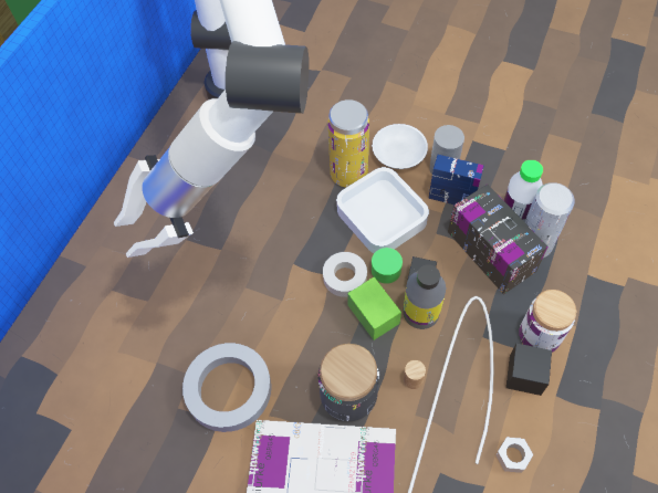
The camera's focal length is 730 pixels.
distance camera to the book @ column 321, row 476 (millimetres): 929
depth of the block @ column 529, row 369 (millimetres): 953
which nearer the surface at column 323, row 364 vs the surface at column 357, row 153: surface at column 323, row 364
